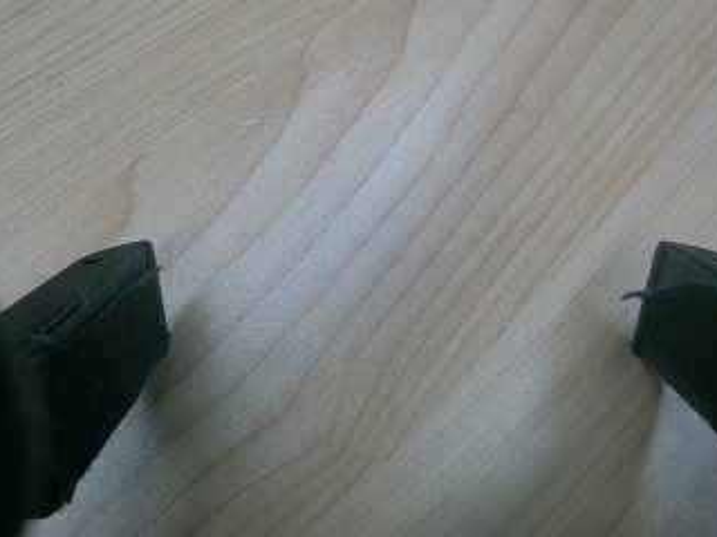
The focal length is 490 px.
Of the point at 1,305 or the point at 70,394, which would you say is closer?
the point at 70,394

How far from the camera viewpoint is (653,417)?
9.7 cm

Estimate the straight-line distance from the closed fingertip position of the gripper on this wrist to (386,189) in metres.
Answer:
0.022

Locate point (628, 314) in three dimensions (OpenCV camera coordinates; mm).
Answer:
(59, 10, 105)

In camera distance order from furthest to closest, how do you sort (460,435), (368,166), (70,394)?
(368,166)
(460,435)
(70,394)

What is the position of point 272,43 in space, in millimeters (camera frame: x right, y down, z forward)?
(-24, -63, 136)

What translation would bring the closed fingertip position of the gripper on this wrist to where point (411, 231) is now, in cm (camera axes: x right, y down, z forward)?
(0.1, -1.1, 0.1)

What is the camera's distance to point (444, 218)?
114mm

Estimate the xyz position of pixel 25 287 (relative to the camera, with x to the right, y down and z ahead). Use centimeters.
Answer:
(-7.3, 0.4, 10.7)

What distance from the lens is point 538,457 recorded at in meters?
0.094

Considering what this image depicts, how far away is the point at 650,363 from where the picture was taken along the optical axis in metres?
0.095

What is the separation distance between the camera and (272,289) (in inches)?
4.21

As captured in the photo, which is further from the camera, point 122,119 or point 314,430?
point 122,119

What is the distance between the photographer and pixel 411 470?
3.65 inches

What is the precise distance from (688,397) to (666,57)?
0.105m

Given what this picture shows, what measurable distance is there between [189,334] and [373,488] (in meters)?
0.049

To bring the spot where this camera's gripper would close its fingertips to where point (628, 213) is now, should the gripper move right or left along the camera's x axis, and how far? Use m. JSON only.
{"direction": "right", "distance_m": 0.054}

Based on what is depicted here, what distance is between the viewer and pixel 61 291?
0.068 meters

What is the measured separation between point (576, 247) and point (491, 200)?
0.022 meters

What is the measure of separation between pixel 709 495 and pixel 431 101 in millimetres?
106

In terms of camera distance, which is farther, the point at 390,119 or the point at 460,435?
the point at 390,119

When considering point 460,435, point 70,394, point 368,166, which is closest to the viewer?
point 70,394

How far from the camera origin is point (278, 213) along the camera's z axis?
115 mm

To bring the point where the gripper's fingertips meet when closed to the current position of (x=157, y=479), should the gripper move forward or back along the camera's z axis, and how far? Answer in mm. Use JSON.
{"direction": "back", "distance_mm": 19}

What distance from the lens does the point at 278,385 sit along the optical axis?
9.9 cm

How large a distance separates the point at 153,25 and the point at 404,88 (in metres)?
0.074
